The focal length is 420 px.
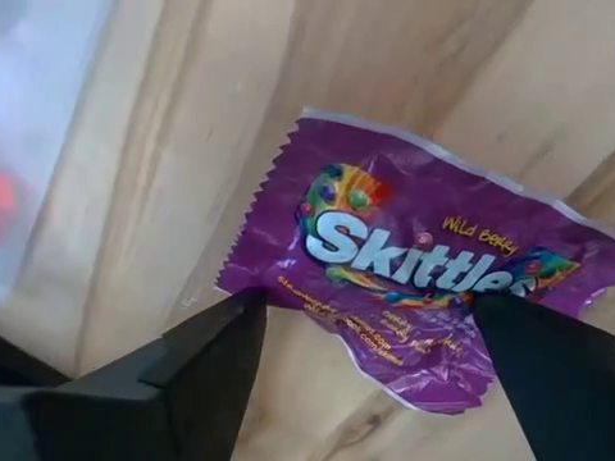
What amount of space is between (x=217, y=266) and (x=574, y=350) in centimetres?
9.0

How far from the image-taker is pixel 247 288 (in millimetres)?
104

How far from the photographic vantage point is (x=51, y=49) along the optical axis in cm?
10.5

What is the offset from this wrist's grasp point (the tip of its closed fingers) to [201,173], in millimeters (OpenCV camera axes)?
(-46, -35, 0)

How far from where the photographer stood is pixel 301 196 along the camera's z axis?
3.50 inches

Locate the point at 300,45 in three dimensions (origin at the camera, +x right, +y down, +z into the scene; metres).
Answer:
(-0.001, -0.038, 0.086)

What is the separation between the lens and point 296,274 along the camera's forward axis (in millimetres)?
97

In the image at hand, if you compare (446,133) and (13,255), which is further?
(13,255)

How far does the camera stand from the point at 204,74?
3.78 inches

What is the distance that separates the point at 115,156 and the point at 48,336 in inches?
3.51

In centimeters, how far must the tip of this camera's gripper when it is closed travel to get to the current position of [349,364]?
2.7

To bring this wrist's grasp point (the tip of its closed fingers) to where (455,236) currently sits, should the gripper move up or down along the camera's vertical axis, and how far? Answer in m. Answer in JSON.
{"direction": "up", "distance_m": 0.019}

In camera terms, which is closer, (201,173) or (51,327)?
(201,173)

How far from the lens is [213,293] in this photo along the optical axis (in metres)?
0.13

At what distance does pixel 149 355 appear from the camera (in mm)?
69

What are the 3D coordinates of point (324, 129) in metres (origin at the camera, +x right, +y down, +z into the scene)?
(0.004, -0.020, 0.082)

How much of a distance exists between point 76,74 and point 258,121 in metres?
0.05

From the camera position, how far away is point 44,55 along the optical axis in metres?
0.11

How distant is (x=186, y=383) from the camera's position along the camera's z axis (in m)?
0.06

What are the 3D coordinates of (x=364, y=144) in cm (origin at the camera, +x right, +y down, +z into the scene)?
(1.1, -1.7, 8.1)

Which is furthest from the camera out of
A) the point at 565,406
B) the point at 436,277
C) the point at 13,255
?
the point at 13,255

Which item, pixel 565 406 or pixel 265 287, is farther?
pixel 265 287

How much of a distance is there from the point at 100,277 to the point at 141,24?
8.0cm

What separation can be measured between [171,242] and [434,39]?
87mm

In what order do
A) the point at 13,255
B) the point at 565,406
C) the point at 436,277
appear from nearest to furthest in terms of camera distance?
the point at 565,406
the point at 436,277
the point at 13,255

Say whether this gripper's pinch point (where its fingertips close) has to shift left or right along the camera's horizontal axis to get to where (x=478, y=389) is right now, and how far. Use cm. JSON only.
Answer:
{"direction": "right", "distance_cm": 2.5}
